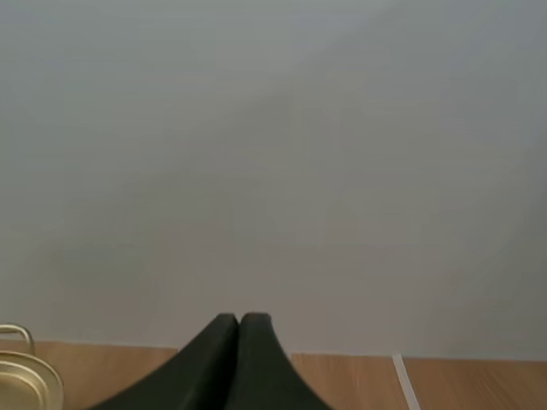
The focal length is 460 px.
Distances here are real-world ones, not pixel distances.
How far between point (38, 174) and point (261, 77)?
0.256 metres

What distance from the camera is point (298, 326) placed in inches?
21.70

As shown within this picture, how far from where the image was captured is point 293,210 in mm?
499

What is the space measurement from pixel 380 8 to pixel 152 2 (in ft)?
0.687

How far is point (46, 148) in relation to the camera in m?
0.480

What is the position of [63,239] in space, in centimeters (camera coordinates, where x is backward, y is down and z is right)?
(-51.8, 3.9, -23.2)

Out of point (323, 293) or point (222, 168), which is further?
point (323, 293)

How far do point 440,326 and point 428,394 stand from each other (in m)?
0.084

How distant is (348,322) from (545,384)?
0.241m

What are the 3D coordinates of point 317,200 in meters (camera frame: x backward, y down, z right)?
(-0.494, -0.004, 0.047)

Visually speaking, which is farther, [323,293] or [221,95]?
[323,293]

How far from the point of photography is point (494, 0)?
0.416 metres

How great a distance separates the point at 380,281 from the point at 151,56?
0.343 metres

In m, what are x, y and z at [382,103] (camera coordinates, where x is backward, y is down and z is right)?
(-0.454, -0.101, 0.109)

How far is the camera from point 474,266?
0.519 metres

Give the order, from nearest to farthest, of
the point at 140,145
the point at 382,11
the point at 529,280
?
the point at 382,11, the point at 140,145, the point at 529,280

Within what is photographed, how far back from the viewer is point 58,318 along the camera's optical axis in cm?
55.5

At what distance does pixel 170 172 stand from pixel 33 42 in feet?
0.570

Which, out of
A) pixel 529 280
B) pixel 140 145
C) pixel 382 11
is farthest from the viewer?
pixel 529 280

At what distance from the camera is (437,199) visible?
0.491 metres

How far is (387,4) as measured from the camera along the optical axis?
42.0 cm

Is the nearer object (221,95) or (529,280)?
(221,95)

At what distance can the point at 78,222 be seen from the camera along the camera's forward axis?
0.509 metres
